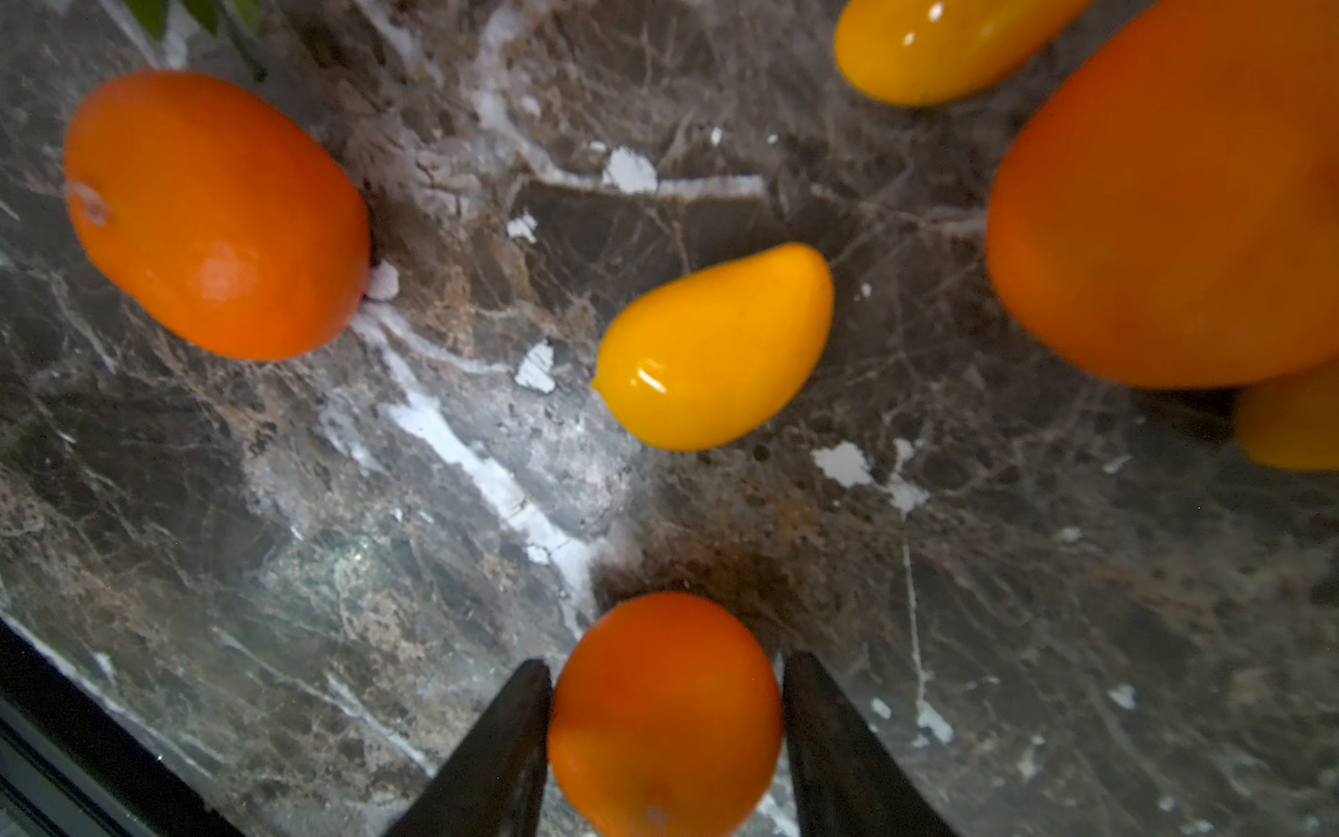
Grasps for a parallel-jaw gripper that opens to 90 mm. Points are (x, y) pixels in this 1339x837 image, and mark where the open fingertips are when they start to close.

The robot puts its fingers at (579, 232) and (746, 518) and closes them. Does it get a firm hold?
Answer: Yes

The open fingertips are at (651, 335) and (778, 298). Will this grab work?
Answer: No

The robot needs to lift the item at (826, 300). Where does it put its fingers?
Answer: [[672, 206], [769, 477]]

